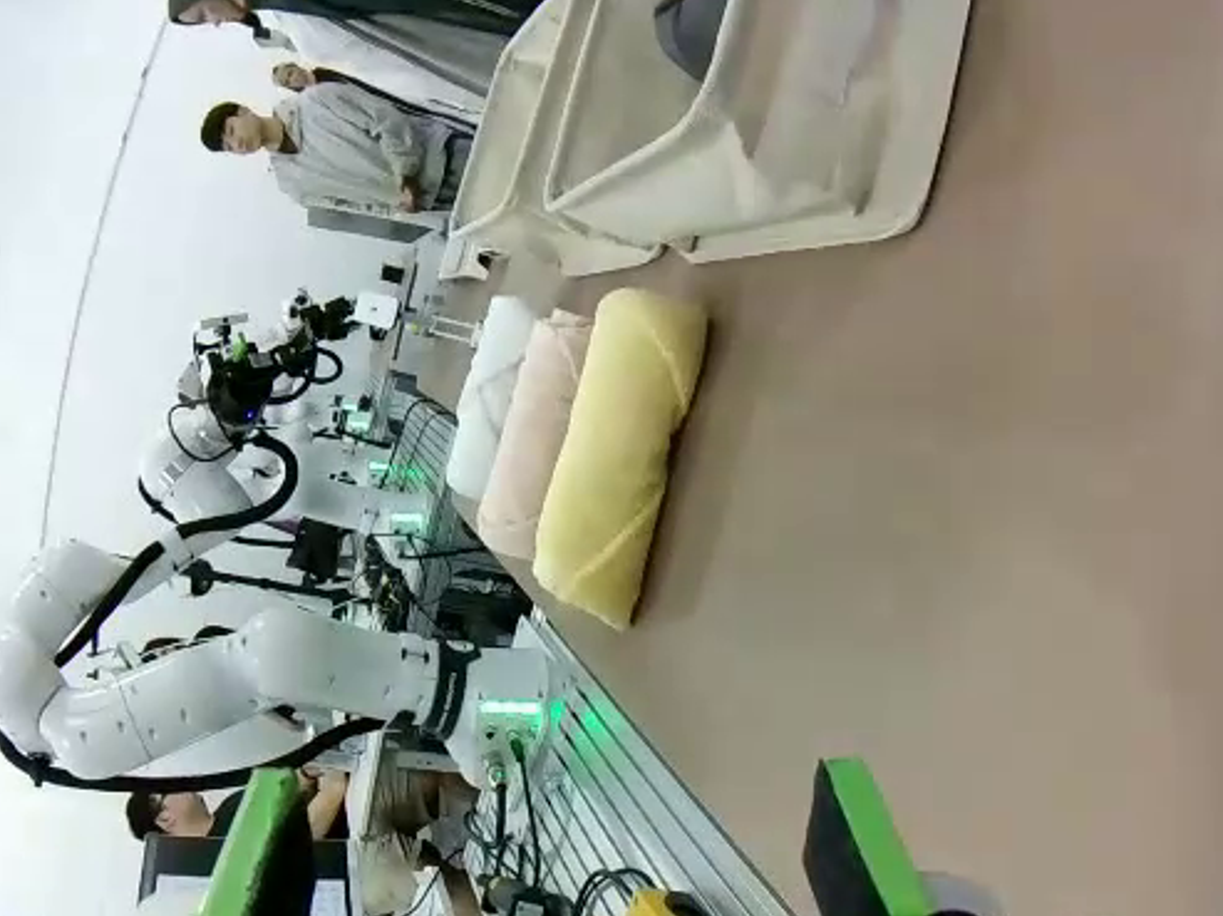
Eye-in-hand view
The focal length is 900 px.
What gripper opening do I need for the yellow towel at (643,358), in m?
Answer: roughly 0.071 meters
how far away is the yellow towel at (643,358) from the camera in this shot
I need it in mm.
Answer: roughly 571 millimeters
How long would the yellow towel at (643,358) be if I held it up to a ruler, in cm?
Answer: roughly 21.1 centimeters
